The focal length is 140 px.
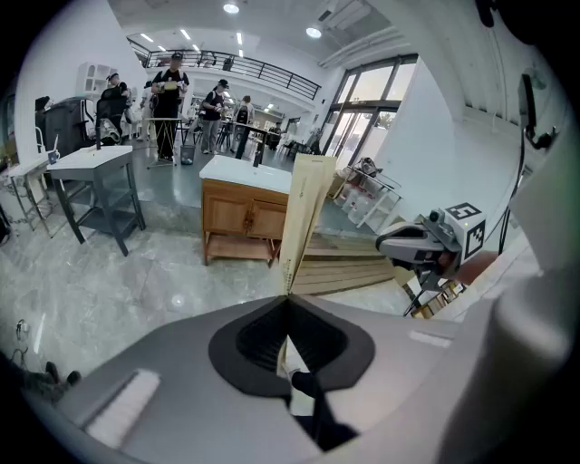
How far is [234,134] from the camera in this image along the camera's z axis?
273.5 cm

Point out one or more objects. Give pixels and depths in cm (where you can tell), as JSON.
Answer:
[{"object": "counter", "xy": [239, 171], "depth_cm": 75.0}, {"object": "box", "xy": [304, 217]}]

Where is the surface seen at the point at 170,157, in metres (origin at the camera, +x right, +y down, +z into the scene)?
(-1.884, -1.183, 1.647)

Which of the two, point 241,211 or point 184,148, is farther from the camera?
point 184,148

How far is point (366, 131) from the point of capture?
2850mm

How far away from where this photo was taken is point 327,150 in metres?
4.20

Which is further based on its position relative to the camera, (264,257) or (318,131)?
(318,131)

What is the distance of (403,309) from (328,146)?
4792 mm

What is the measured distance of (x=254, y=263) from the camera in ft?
3.99

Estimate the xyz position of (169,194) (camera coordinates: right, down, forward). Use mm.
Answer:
(-1140, -348, 1050)

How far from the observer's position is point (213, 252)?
1.01 meters

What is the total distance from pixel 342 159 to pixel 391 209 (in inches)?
102.39

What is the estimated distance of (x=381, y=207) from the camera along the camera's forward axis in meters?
1.86

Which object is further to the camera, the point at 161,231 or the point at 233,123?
the point at 233,123

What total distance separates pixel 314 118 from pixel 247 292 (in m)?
6.11

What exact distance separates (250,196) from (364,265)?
1.64 meters

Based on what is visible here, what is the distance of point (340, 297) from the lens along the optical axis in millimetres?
1210

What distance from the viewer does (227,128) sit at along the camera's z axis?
2.84 metres
